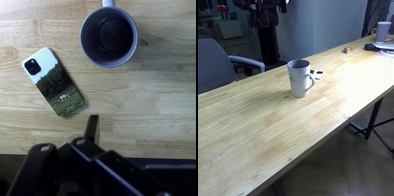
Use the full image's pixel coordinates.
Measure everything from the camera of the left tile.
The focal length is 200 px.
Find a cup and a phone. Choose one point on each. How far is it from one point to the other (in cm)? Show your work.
Cup: pixel (109, 38), depth ~ 39.9 cm
Phone: pixel (53, 82), depth ~ 43.9 cm
Offset in the image plane ~ 15.2 cm
Depth offset = 43.9 - 39.9 = 4.0 cm
Total distance = sqrt(offset in the image plane**2 + depth offset**2) = sqrt(15.2**2 + 4.0**2) = 15.7 cm
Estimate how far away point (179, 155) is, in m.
0.497
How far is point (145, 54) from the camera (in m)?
0.416
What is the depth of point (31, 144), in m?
0.509
